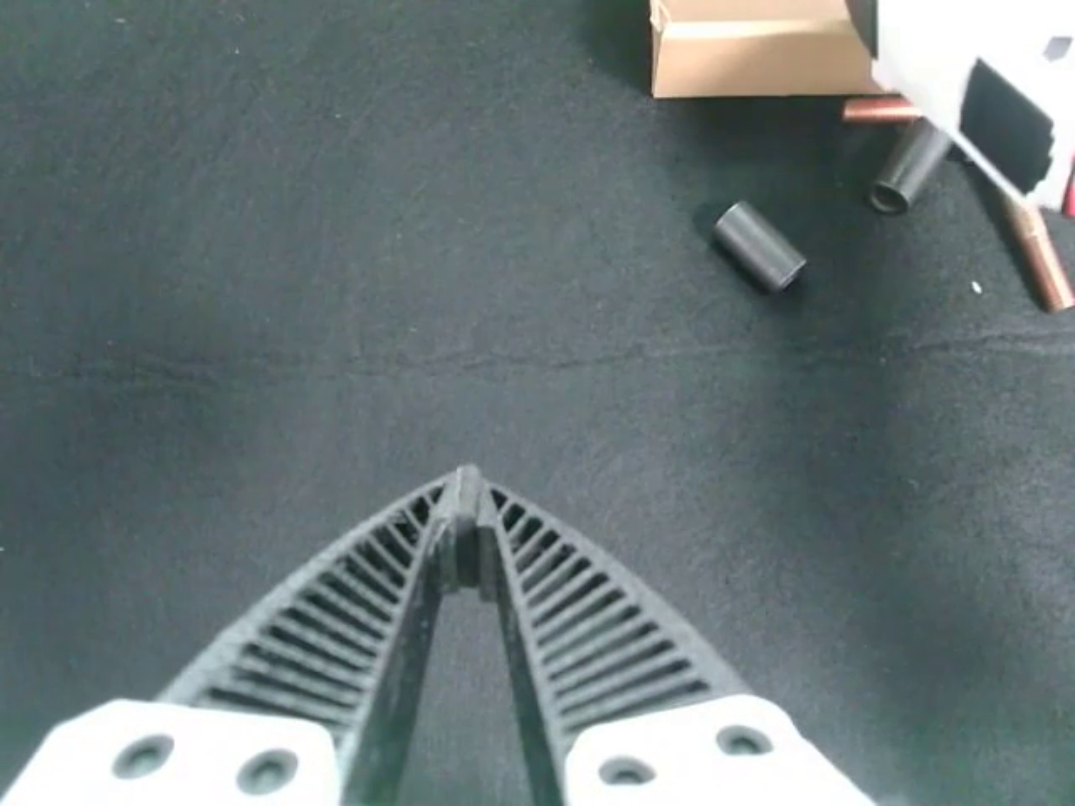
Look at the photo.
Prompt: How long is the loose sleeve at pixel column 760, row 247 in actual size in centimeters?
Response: 3.4 cm.

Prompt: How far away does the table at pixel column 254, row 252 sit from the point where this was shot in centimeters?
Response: 30.9 cm.

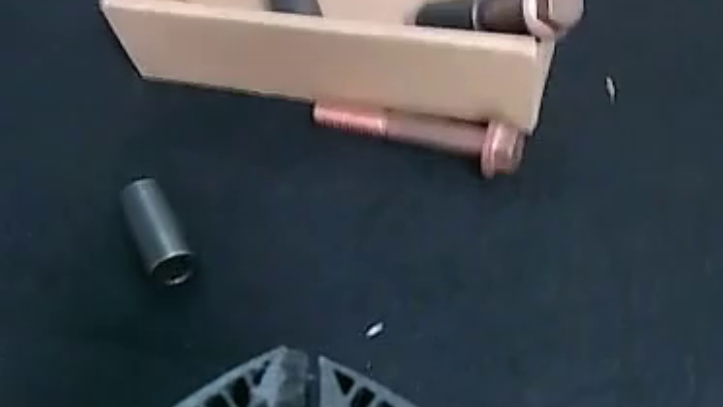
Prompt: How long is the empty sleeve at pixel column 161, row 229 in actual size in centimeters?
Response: 3.6 cm.

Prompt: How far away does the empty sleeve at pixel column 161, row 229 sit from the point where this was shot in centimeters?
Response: 27.6 cm.

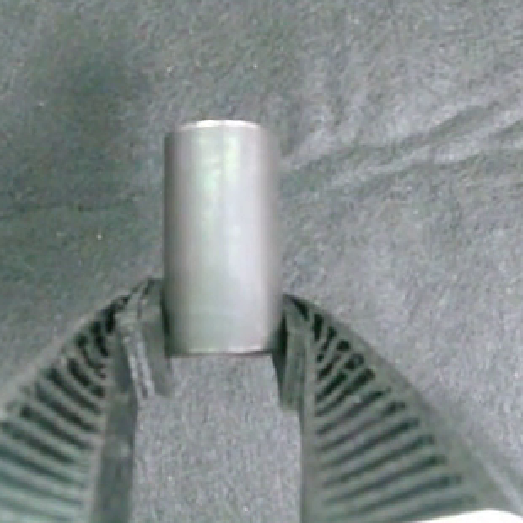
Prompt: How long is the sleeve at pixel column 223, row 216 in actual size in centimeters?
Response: 3.9 cm.

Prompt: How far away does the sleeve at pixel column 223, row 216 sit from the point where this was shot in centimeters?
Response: 12.6 cm.

